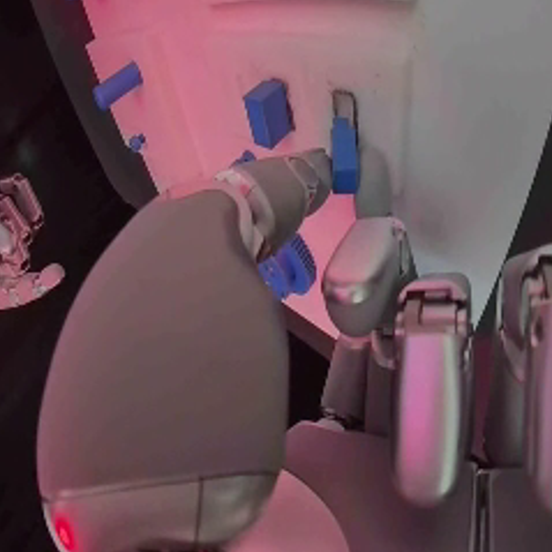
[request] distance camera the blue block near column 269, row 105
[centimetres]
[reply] 12.8 centimetres
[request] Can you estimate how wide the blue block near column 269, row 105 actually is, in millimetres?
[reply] 19 millimetres
